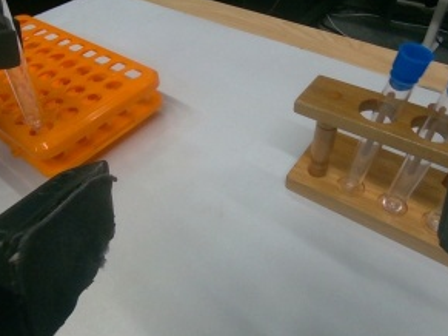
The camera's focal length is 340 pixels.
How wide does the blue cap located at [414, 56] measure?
It measures about 1.5 cm.
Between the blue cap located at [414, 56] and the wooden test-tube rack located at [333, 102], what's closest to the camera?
The blue cap is in front.
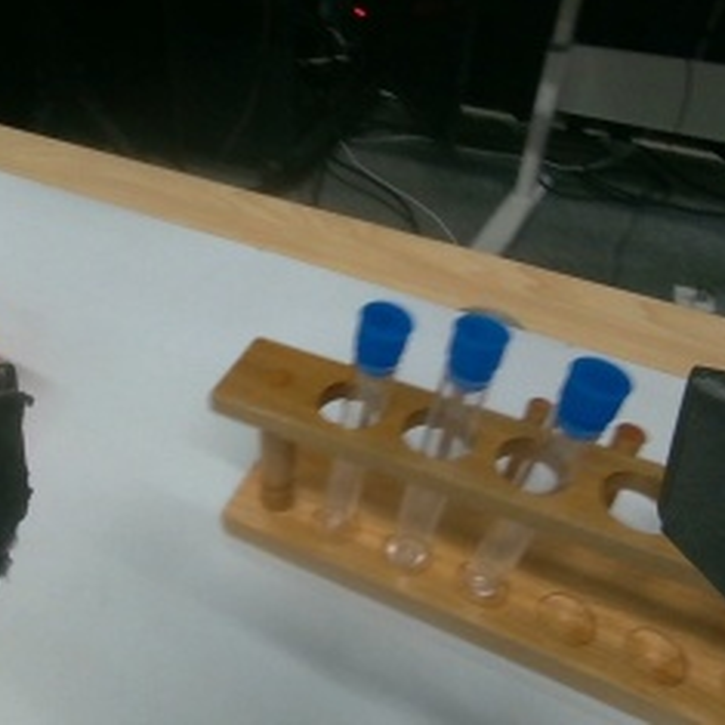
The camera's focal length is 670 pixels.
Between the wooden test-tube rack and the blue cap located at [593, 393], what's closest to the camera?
The blue cap is in front.
